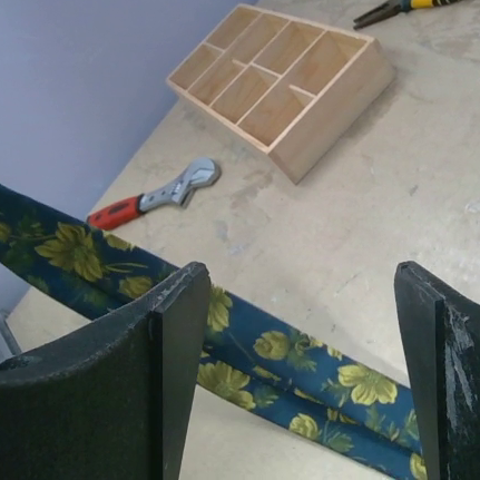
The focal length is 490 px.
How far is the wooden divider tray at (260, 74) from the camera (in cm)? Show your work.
Actual size ≈ 15.6 cm
Edges: (232, 131), (328, 27)
Apparent size = √((328 - 232)² + (131 - 27)²) = 142 px
Depth = focal length × actual size / apparent size = 490 × 15.6 / 142 = 53.8 cm
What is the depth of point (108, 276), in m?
0.296
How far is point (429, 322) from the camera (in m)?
0.111
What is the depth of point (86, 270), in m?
0.293
